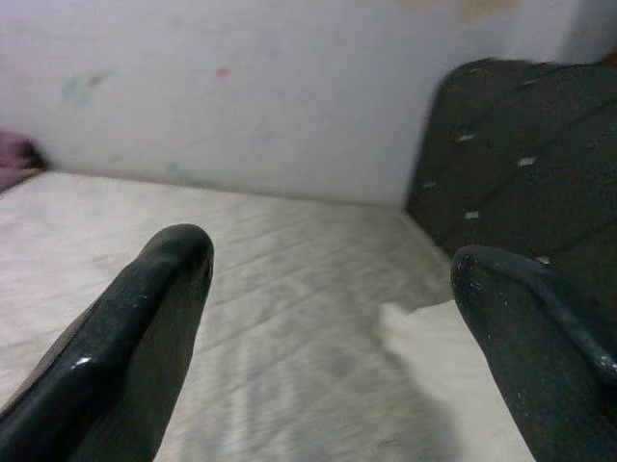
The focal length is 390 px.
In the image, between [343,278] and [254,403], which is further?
[343,278]

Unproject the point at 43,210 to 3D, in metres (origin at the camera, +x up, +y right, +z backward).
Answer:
(0.049, -0.696, -1.020)

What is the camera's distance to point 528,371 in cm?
7.3

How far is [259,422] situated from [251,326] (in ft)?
0.68

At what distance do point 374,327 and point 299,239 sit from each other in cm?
38.5

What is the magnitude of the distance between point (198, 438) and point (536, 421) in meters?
0.55

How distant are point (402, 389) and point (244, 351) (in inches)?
11.08

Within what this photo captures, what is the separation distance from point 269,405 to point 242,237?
1.798 feet

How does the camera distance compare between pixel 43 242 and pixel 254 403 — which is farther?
pixel 43 242

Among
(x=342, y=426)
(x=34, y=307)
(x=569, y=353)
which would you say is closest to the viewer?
(x=569, y=353)

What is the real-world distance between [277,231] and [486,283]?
1.05 meters

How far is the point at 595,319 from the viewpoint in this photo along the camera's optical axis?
0.208ft

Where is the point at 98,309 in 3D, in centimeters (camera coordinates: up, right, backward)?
(-1.3, -3.5, -6.5)

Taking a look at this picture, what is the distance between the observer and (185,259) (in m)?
0.08

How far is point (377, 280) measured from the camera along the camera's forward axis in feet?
3.20

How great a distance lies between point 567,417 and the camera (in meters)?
0.06

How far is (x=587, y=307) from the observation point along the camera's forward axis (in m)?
0.07

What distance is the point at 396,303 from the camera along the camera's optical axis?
89.9cm

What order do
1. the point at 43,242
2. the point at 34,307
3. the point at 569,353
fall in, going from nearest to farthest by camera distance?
1. the point at 569,353
2. the point at 34,307
3. the point at 43,242

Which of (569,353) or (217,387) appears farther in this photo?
(217,387)

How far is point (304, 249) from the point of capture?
1.06m

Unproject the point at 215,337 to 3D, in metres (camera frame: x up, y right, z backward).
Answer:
(-0.196, -0.171, -0.704)

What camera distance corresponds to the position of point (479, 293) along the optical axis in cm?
9.1
